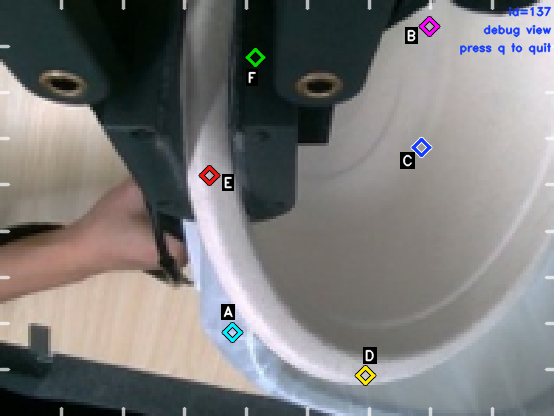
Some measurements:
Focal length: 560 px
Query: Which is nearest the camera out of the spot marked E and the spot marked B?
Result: spot marked E
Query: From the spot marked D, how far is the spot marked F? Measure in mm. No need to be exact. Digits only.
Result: 91
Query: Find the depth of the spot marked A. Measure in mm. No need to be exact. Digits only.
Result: 288
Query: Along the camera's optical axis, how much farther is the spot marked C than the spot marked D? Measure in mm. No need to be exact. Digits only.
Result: 54
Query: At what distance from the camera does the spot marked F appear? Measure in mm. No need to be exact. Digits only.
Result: 78
